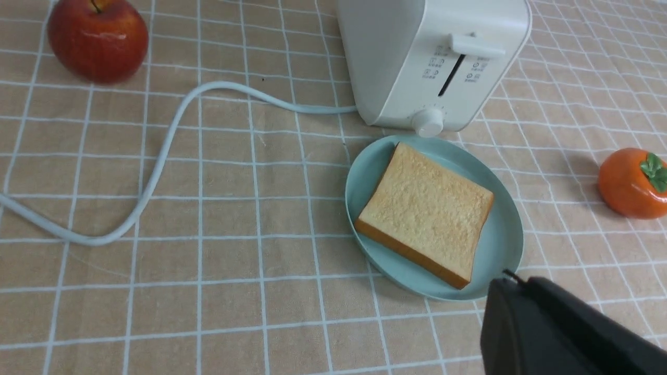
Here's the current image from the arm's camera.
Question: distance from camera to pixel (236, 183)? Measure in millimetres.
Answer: ~422 millimetres.

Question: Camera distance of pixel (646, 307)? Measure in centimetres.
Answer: ~49.0 centimetres.

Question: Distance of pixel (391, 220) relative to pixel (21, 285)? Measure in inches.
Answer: ~11.0 inches.

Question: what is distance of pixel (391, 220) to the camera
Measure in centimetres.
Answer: ~40.4 centimetres.

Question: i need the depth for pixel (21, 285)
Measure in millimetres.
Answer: ~330 millimetres.

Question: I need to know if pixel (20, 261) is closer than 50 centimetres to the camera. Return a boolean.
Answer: True

